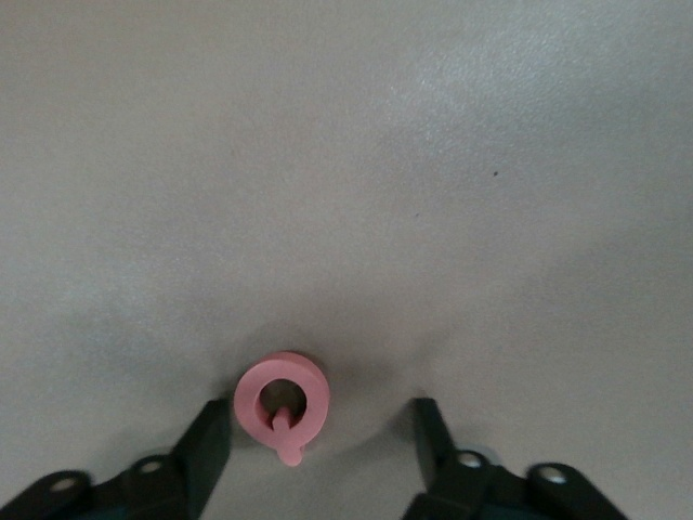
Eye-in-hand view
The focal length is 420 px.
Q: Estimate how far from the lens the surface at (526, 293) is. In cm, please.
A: 14.6 cm, roughly.
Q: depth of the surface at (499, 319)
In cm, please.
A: It's about 14.8 cm away.
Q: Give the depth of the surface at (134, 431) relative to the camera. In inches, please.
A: 6.2 in from the camera.
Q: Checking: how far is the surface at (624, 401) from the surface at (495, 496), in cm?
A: approx 7.9 cm
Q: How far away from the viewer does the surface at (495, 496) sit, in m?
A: 0.102 m.
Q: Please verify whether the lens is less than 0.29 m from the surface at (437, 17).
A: yes
